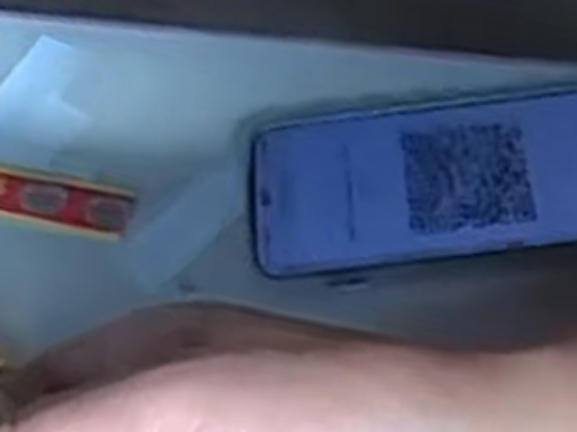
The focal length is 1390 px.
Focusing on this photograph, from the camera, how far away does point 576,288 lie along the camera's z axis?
51.8 centimetres

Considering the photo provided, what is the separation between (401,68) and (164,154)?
10.2cm

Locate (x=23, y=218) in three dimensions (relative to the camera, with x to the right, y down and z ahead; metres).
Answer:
(-0.103, 0.001, 0.562)

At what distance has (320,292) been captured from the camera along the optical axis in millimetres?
521

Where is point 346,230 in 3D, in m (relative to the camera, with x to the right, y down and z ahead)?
(0.022, 0.005, 0.523)

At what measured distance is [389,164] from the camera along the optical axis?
0.536m

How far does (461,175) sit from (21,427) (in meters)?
0.268

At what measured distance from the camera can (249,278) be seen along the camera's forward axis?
20.71 inches

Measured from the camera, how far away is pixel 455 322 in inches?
20.69

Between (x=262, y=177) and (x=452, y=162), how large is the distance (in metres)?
0.073

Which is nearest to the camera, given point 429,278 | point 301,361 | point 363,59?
point 301,361

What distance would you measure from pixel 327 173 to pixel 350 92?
0.135 ft

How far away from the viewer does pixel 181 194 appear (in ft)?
1.821

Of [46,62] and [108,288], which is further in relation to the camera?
[46,62]

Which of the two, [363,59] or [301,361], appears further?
[363,59]

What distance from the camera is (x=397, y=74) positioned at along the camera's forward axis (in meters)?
0.568

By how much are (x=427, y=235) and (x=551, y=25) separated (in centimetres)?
74.4

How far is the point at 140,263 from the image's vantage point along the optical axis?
53.8cm

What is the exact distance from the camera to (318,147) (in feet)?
1.809

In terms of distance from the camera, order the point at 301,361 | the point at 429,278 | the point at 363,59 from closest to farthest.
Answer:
the point at 301,361 → the point at 429,278 → the point at 363,59

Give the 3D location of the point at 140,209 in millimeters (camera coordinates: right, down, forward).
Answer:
(-58, -3, 560)

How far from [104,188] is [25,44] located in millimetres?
103
